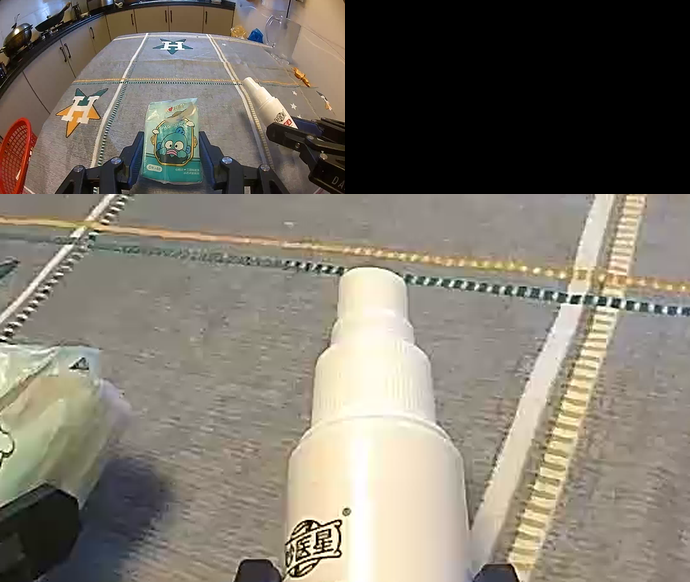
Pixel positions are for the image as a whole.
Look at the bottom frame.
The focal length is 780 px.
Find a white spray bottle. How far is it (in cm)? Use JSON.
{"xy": [378, 560], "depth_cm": 10.8}
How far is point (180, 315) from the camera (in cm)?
25.6
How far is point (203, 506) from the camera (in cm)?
19.9
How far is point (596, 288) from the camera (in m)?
0.22
